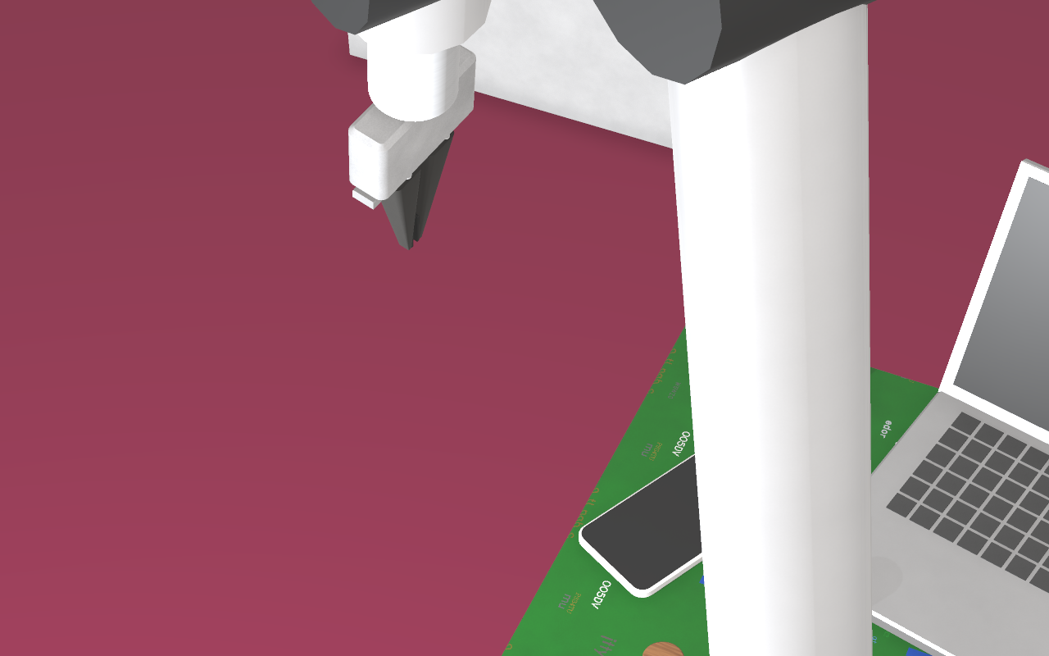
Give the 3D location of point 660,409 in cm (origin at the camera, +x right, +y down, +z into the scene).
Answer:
(10.2, 6.1, 167.8)

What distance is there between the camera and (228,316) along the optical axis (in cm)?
263.1

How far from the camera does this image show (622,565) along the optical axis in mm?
1568

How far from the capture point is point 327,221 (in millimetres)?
2738

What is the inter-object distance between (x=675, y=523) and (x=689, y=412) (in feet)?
0.374

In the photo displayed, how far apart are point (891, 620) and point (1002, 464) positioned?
0.167m

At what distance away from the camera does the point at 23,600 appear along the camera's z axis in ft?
7.710

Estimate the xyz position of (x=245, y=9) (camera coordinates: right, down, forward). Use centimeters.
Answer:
(-37.8, -43.1, 302.5)

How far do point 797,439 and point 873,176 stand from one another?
1909 mm

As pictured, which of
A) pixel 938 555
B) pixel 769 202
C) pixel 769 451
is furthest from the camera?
pixel 938 555

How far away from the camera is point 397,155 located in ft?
3.776

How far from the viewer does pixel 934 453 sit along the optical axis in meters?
1.628

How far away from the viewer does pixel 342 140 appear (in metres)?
2.840

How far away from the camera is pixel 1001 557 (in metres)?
1.563

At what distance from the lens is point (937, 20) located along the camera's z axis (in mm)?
2990

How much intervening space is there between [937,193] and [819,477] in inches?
74.12

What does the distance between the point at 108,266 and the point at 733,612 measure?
5.931ft

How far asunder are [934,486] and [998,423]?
0.265ft

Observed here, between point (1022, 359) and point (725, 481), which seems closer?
point (725, 481)

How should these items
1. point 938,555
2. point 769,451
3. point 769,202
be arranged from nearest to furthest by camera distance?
point 769,202, point 769,451, point 938,555

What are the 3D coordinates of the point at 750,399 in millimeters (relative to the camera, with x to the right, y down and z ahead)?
(92, 29, 906)

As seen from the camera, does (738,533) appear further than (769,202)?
Yes

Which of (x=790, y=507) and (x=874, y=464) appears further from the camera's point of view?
(x=874, y=464)
